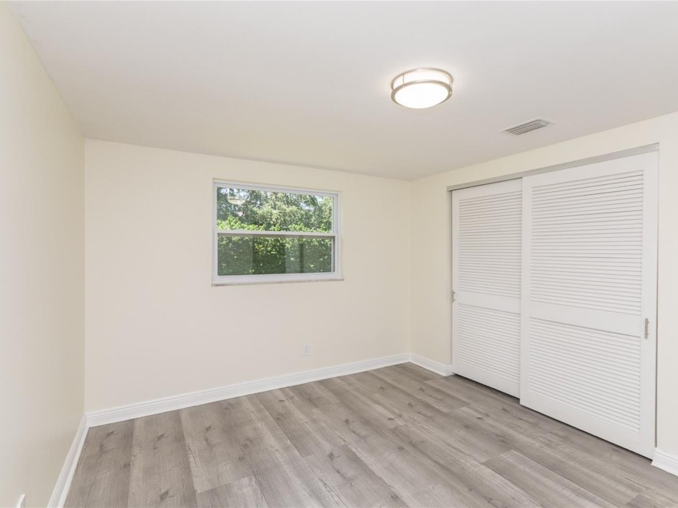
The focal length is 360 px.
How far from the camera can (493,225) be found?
3586mm

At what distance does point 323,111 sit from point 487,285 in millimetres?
2467

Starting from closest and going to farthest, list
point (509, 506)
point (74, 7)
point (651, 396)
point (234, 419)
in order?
1. point (74, 7)
2. point (509, 506)
3. point (651, 396)
4. point (234, 419)

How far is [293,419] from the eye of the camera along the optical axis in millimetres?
3061

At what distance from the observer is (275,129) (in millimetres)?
2697

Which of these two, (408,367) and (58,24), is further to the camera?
(408,367)

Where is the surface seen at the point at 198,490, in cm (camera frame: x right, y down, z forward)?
(-84, 142, 216)

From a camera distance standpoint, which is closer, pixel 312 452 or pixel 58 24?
pixel 58 24

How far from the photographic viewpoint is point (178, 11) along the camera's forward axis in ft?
4.61

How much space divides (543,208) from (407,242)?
6.01 ft

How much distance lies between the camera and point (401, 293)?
181 inches

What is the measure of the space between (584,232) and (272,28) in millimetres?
2674

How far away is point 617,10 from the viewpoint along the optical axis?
134cm

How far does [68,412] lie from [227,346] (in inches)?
52.4

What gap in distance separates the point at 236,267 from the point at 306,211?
0.99 m

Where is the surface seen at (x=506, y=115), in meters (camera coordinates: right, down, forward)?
(1.14, -0.94, 2.36)

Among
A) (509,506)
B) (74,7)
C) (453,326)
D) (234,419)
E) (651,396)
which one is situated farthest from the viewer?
(453,326)

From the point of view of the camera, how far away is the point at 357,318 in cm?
427

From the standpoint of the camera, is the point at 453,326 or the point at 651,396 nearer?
the point at 651,396

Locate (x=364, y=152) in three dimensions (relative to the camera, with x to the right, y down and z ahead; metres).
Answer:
(0.24, -0.94, 3.28)

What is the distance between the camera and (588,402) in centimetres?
272

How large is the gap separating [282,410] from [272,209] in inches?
78.4

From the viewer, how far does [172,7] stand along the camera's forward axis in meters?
1.39
